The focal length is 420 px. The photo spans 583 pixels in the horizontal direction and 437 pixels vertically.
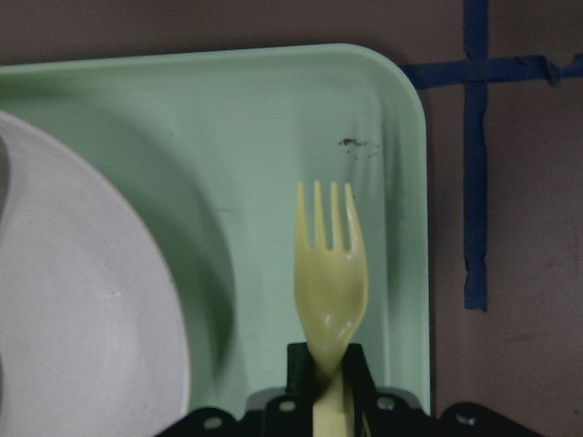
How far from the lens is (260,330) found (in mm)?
188

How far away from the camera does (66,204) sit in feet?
0.569

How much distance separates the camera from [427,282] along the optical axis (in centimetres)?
17.6

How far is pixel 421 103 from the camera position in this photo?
177 millimetres

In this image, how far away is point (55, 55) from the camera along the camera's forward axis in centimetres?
17.2

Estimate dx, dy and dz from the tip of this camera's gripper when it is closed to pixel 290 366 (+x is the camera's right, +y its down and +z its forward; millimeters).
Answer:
(-13, -9, -21)

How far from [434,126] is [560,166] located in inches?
2.24

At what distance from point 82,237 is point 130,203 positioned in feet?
0.079

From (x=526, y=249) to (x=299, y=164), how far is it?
0.107 meters

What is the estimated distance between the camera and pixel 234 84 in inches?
6.84

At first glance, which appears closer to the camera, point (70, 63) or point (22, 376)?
point (70, 63)

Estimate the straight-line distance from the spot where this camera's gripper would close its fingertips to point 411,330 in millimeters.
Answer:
47

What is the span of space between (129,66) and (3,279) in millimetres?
105

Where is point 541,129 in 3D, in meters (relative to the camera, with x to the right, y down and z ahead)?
(0.105, -0.038, 0.178)

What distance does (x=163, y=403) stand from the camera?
190mm

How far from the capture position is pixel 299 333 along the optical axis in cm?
18.9

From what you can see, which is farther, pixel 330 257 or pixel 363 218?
pixel 363 218

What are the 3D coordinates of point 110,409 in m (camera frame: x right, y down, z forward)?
(-0.082, 0.086, 0.190)

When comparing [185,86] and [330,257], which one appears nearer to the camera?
[330,257]

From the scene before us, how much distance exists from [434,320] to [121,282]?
0.138 m

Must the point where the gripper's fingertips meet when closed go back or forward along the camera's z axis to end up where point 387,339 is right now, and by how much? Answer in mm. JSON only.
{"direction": "forward", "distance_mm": 28}

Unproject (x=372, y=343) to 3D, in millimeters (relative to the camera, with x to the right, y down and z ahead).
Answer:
(36, 55, 190)

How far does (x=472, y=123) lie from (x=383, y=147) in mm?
39

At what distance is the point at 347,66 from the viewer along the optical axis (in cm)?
17.0

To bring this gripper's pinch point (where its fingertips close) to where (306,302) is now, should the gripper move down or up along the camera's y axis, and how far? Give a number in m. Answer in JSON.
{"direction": "up", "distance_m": 0.028}
